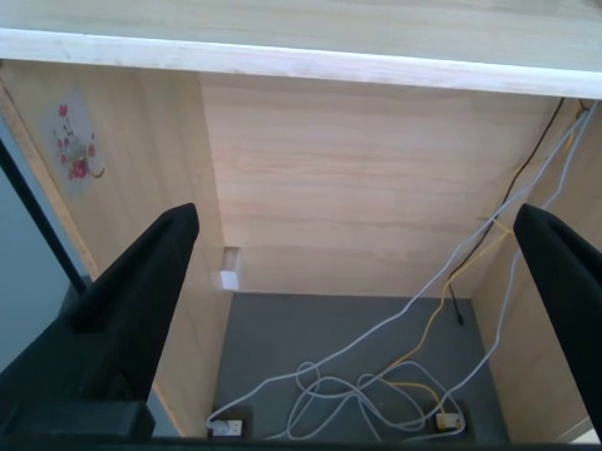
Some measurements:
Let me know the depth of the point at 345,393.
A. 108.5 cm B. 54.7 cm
A
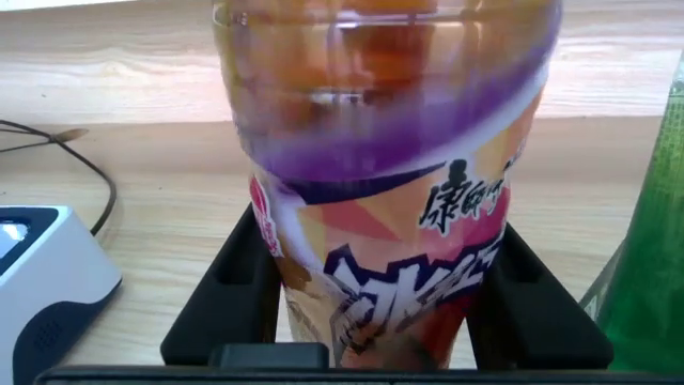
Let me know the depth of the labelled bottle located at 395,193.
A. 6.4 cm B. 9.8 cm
A
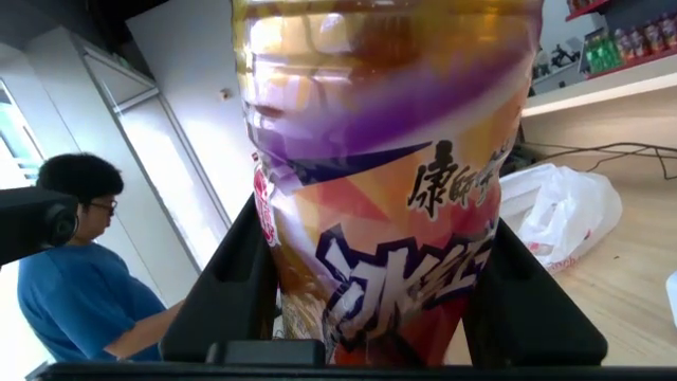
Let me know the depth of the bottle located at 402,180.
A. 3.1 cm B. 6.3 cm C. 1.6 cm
B
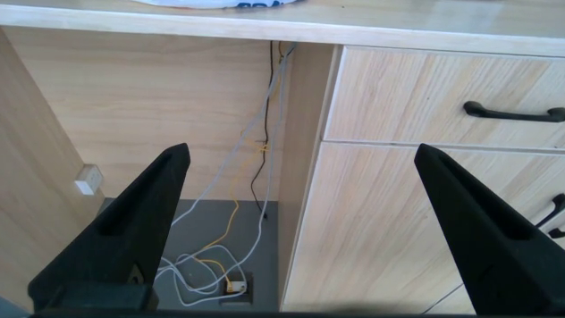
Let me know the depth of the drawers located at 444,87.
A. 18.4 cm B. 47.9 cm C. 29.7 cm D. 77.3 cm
C
